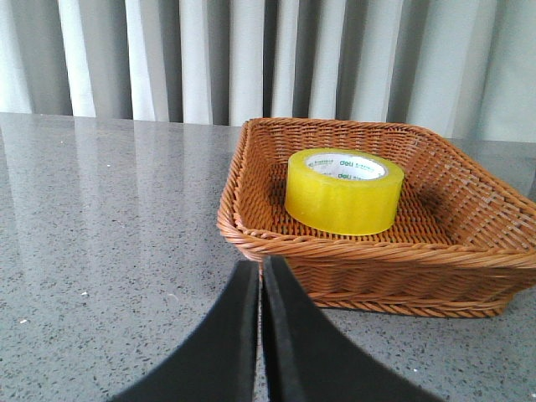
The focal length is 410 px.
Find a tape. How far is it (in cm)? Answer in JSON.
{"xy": [343, 191], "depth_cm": 35.4}
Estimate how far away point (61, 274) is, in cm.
31.9
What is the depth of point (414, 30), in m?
0.72
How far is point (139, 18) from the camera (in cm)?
69.0
